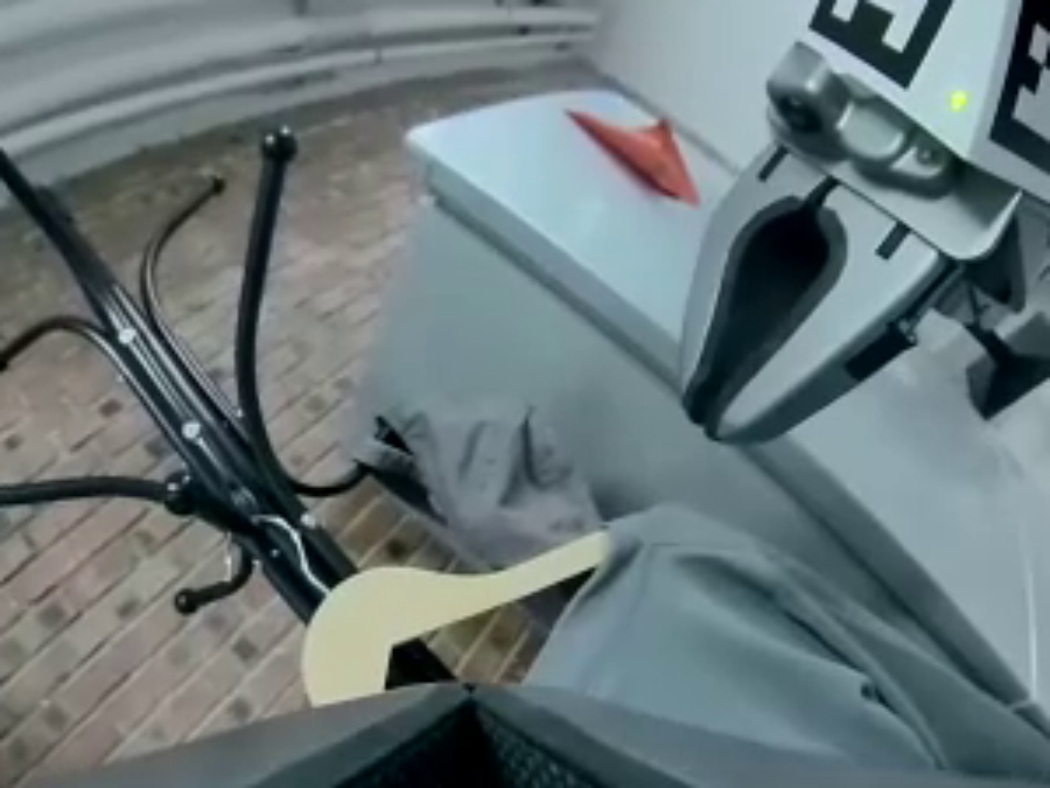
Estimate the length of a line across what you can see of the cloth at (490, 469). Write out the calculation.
Physical size ≈ 11.2 cm
Opposite edges: (442, 520), (542, 416)
Apparent size = √((542 − 442)² + (520 − 416)²) = 144 px
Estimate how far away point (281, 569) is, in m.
0.34
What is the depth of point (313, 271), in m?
1.17
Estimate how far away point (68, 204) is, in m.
1.03
